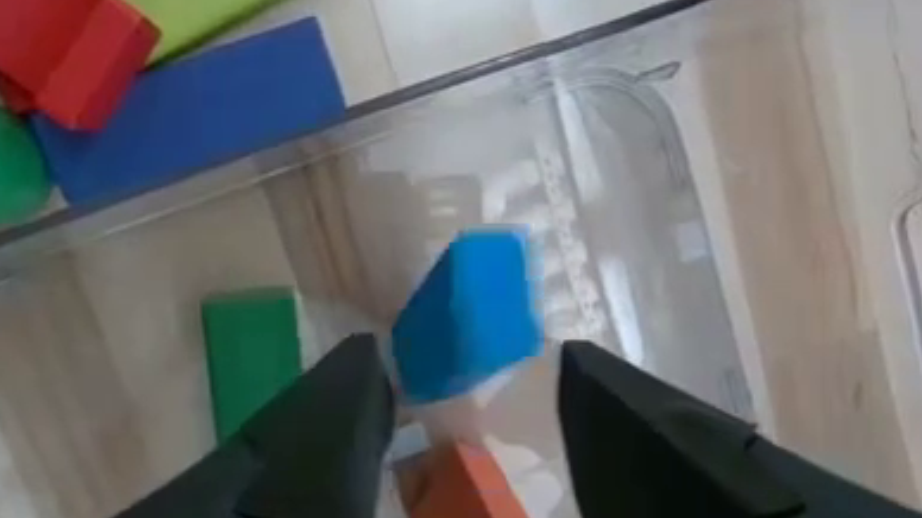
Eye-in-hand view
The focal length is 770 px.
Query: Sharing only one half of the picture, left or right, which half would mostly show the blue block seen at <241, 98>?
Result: left
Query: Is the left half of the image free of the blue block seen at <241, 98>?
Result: no
